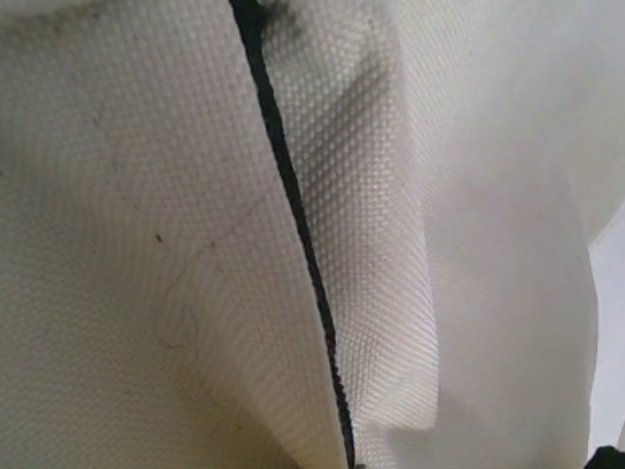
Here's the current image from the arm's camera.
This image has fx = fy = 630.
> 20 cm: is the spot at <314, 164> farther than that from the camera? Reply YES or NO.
NO.
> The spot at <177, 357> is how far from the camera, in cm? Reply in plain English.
The spot at <177, 357> is at a depth of 9.0 cm.
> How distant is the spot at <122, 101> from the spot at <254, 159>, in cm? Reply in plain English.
The spot at <254, 159> and the spot at <122, 101> are 1.6 cm apart.
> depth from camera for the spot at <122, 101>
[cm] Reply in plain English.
The distance between the lens and the spot at <122, 101> is 7.3 cm.
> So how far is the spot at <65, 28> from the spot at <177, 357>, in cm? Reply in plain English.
Measured point to point, the spot at <65, 28> and the spot at <177, 357> are 4.5 cm apart.
